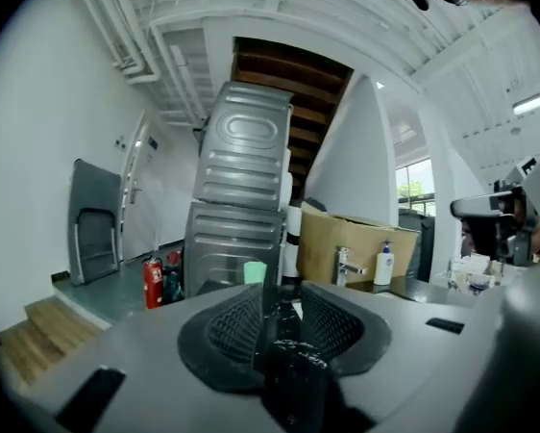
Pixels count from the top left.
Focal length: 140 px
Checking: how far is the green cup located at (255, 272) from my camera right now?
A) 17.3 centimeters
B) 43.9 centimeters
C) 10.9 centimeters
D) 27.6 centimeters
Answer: B
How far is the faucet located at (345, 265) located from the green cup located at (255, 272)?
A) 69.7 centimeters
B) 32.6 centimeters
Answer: B
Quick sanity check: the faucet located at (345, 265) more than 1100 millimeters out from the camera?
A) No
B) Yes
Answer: A
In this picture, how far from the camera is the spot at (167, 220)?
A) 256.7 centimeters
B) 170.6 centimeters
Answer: A
